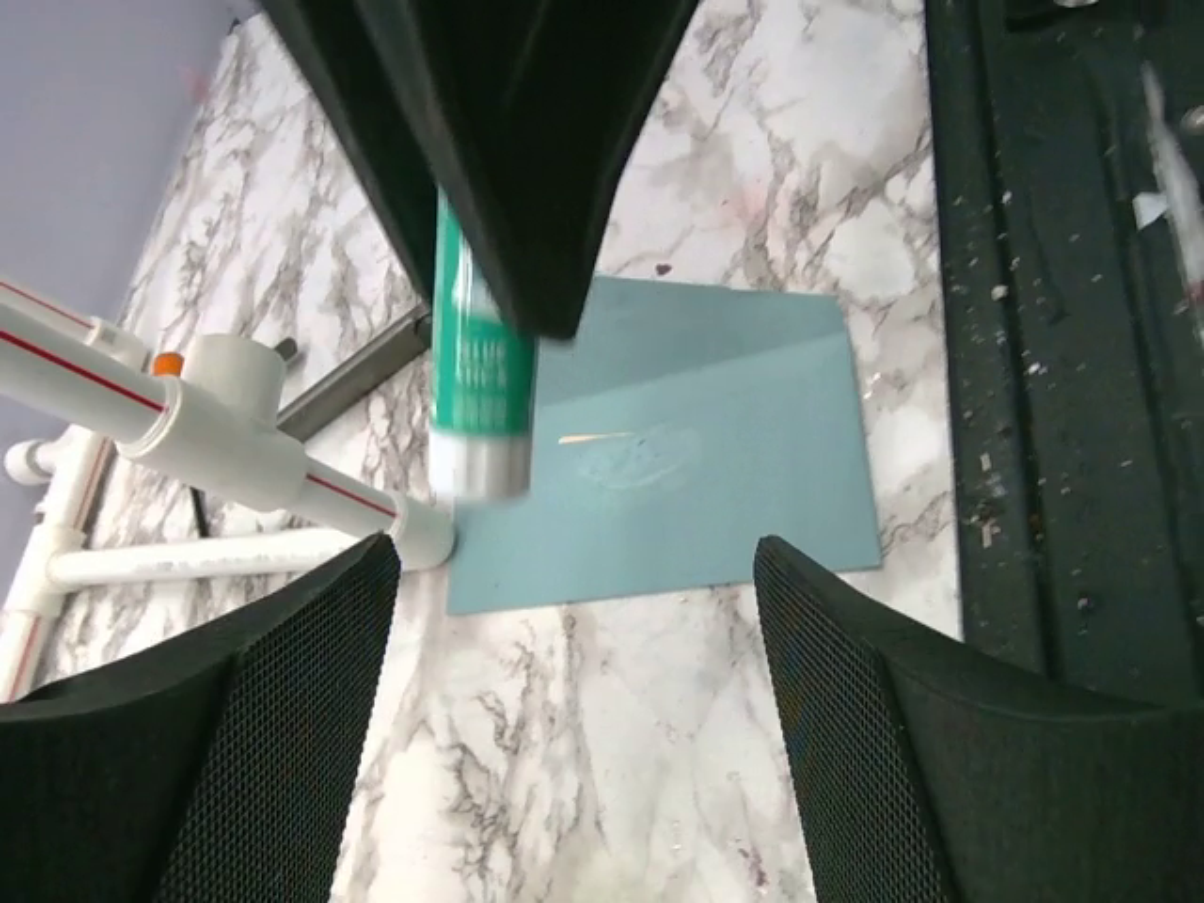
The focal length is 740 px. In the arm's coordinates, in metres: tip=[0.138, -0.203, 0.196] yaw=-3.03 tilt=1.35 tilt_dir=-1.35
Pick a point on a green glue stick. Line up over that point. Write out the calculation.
Green glue stick: at (482, 394)
Spot straight below the gripper: (800, 683)
Gap right in the picture ≈ 0.002 m
Gap up in the picture ≈ 0.018 m
Picture right, in the arm's axes = (cos(yaw), sin(yaw)) = (cos(-3.03), sin(-3.03)) = (-0.994, -0.111)
Picture up, in the arm's axes = (-sin(yaw), cos(yaw)) = (0.111, -0.994)
Move = gap right × picture right + gap up × picture up = 0.002 × (-0.994, -0.111) + 0.018 × (0.111, -0.994) = (0.000, -0.018) m
Goal = tip + move = (0.138, -0.203) + (0.000, -0.018) = (0.138, -0.221) m
Distance to move = √(0.000² + (-0.018)²) = 0.018 m
Lined up before the move (within 0.02 m)? 0.018 < 0.02, so yes
